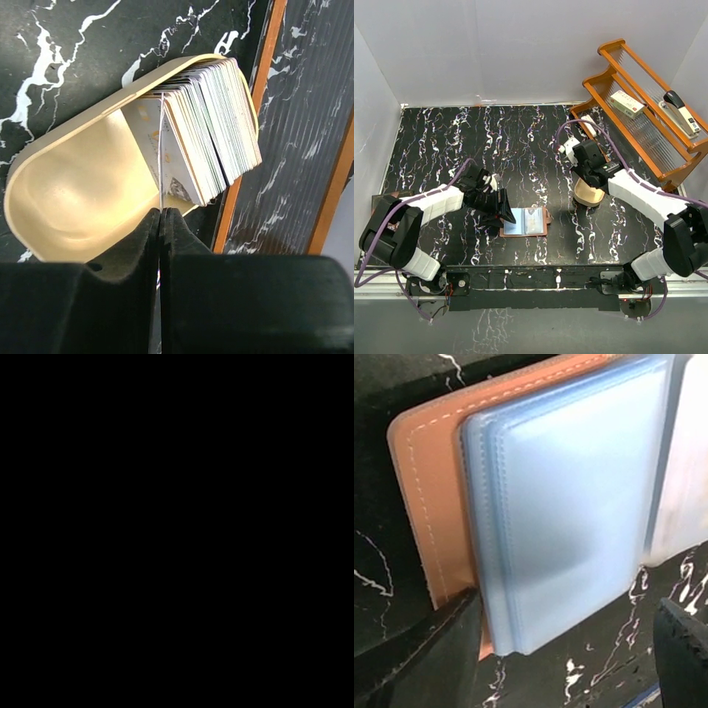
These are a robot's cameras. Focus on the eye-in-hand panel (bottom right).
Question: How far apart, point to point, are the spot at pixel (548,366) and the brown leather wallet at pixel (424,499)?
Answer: 0.042 m.

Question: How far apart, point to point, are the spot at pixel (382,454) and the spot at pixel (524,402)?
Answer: 0.033 m.

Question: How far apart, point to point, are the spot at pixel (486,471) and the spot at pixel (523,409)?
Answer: 0.016 m.

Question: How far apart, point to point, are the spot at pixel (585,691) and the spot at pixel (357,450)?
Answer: 0.202 m.

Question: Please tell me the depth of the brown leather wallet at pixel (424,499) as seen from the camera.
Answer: 0.115 m.

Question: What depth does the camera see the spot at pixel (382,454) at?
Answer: 0.110 m.

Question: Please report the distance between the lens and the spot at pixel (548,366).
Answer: 0.113 m.

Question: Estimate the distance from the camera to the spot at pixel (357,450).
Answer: 0.106 m.

